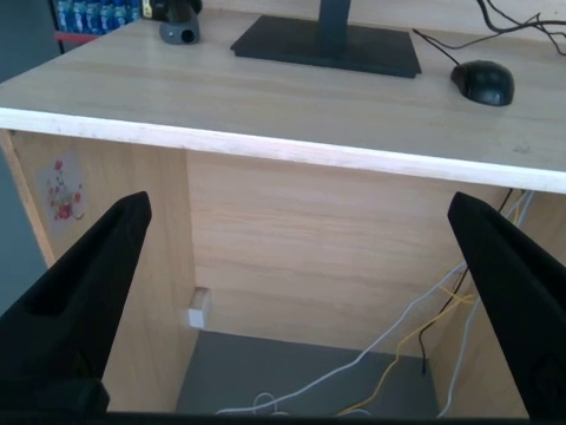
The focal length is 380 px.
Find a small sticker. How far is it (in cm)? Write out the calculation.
Position in the image: (58, 178)
Edge pixels: (43, 198), (81, 186)
Span in the image = √((81 - 43)² + (198 - 186)²) = 40 px
True span ≈ 4.9 cm
Depth = focal length · true span / span in the image = 380 · 4.9 / 40 = 46.6 cm
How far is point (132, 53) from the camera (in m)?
0.433
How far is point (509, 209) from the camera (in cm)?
78.9
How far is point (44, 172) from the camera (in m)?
0.415
